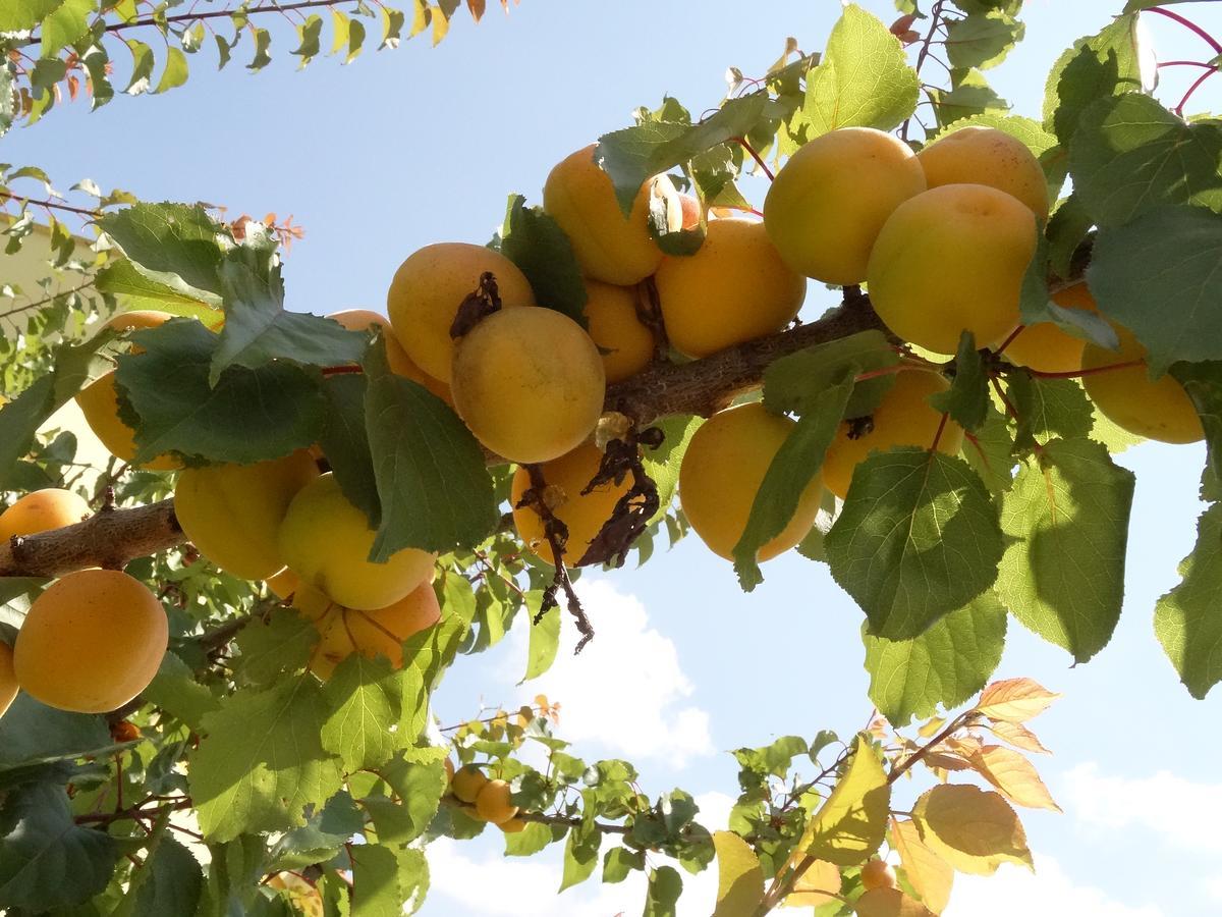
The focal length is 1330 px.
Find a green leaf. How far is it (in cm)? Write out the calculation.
Pixel: (1067, 545)
Edges: (1069, 440), (1074, 658)
Span in pixels = √((1074 - 1069)² + (658 - 440)²) = 218 px
Physical span ≈ 6.1 cm
Distance = focal length · physical span / span in pixels = 1330 · 6.1 / 218 = 37.2 cm
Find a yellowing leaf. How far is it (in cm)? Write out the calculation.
Pixel: (851, 812)
Edges: (832, 862), (876, 754)
Span in pixels = √((876 - 832)² + (862 - 754)²) = 117 px
Physical span ≈ 4.3 cm
Distance = focal length · physical span / span in pixels = 1330 · 4.3 / 117 = 48.9 cm
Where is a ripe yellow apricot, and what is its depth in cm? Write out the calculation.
Pixel: (952, 265)
Edges: (893, 330), (1014, 198)
Span in pixels = √((1014 - 893)² + (330 - 198)²) = 179 px
Physical span ≈ 4.7 cm
Distance = focal length · physical span / span in pixels = 1330 · 4.7 / 179 = 34.9 cm
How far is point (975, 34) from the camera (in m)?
0.677
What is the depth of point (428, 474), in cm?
36.9
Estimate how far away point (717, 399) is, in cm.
41.2
